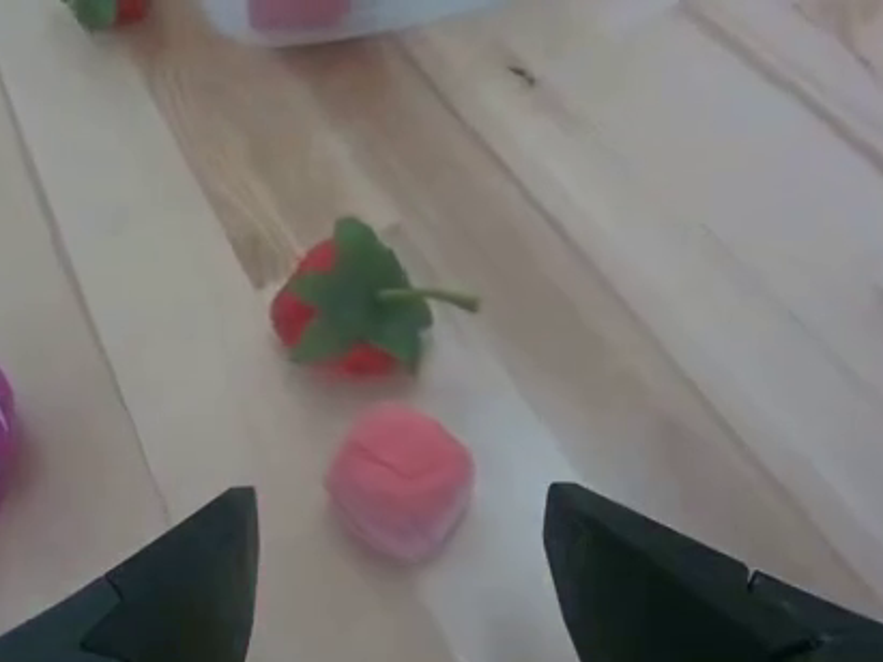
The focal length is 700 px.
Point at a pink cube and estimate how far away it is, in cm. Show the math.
Pixel: (400, 480)
Endpoints: (367, 543), (435, 419)
Apparent span = √((435 − 367)² + (543 − 419)²) = 141 px
Physical span ≈ 2.9 cm
Depth = focal length × physical span ÷ apparent span = 700 × 2.9 ÷ 141 = 14.4 cm
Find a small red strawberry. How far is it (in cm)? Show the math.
Pixel: (346, 312)
Endpoints: (296, 269), (420, 354)
Apparent span = √((420 − 296)² + (354 − 269)²) = 150 px
Physical span ≈ 3.4 cm
Depth = focal length × physical span ÷ apparent span = 700 × 3.4 ÷ 150 = 15.9 cm
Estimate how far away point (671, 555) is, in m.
0.078
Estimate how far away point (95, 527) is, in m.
0.168
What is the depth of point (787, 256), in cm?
17.1
